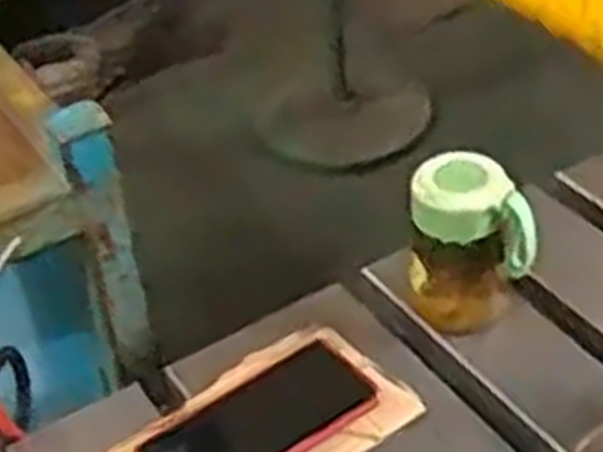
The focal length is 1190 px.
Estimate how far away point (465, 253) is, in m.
0.836
